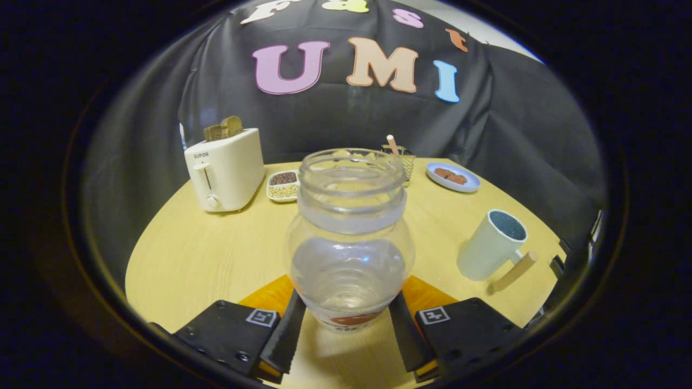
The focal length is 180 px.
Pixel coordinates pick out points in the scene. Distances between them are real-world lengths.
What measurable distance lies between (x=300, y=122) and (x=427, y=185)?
52.8 centimetres

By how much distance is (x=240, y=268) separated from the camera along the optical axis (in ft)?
0.64

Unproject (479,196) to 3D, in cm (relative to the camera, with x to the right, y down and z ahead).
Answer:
(41.4, -1.8, 45.6)

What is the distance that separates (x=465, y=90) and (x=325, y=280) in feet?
3.85

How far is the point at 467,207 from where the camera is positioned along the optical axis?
1.284 ft

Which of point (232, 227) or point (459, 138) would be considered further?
point (459, 138)

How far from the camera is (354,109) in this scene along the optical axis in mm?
627

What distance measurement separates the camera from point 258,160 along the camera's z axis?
1.276ft

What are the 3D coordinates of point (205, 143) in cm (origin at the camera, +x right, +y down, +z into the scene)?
(-27.4, -12.7, 23.4)

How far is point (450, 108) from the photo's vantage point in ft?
2.29

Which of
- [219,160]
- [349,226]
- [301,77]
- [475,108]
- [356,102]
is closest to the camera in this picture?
[349,226]

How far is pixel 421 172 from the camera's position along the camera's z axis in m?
0.58

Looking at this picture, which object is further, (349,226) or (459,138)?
(459,138)

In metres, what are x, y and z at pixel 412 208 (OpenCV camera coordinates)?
(0.136, 0.019, 0.371)

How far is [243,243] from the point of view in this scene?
23.8 centimetres

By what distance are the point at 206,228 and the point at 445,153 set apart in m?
1.04

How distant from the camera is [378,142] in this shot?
0.74 m

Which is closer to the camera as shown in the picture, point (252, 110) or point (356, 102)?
point (252, 110)

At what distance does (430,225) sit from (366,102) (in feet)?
1.97

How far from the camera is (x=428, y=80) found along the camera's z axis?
23.46 inches

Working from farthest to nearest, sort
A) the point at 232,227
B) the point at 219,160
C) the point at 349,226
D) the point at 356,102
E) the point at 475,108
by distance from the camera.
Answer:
the point at 475,108
the point at 356,102
the point at 232,227
the point at 219,160
the point at 349,226

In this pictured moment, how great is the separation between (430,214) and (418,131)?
0.59m

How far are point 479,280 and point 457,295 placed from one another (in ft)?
0.18
